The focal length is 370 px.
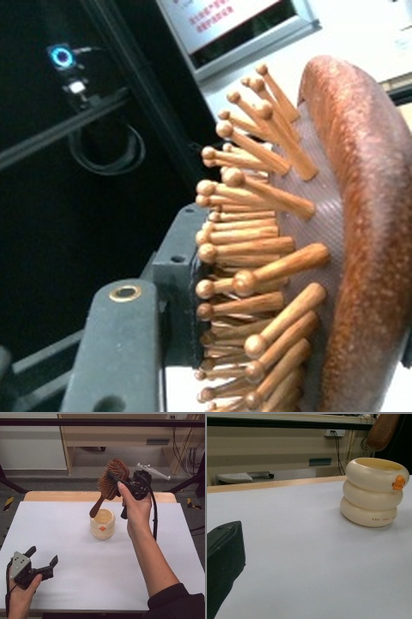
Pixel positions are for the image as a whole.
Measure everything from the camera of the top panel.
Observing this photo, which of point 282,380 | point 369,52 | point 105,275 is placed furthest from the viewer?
point 105,275

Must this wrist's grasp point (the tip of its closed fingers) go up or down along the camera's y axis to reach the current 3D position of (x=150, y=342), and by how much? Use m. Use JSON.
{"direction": "down", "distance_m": 0.017}

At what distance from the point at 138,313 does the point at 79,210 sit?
138.6 centimetres

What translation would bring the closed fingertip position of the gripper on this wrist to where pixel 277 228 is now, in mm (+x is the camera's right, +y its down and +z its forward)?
(-5, 0, -13)

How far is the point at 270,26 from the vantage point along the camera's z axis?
128.3 cm

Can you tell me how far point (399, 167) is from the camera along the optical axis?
58 mm

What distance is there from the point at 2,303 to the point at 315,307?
1331 mm

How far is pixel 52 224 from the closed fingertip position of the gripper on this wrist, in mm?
1329

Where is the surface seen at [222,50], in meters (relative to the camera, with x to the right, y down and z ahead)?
(0.068, -0.609, 1.462)

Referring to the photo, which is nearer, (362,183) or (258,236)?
(362,183)

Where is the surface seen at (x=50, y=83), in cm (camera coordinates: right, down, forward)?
(-51.4, -41.3, 132.9)

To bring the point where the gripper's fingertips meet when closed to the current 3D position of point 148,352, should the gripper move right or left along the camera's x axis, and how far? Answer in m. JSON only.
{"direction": "left", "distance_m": 0.033}

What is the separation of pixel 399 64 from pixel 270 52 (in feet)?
1.517

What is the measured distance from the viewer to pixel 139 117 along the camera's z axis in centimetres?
150.1

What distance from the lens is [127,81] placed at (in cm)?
139.7

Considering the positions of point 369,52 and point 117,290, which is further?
point 369,52

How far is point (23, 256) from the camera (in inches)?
49.77

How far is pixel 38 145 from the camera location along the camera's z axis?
125.8 cm

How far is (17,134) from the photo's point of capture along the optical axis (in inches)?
49.72

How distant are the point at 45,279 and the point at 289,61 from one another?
1.120 m

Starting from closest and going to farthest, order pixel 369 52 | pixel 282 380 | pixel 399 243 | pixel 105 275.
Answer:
pixel 399 243 → pixel 282 380 → pixel 369 52 → pixel 105 275

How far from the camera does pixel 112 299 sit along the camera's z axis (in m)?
0.077

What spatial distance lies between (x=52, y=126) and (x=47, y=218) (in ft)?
1.023

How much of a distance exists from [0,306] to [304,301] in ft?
4.371

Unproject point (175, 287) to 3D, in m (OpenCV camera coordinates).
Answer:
(-0.006, 0.018, 0.086)

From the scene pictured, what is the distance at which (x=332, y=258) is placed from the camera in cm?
7.6

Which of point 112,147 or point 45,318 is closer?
point 45,318
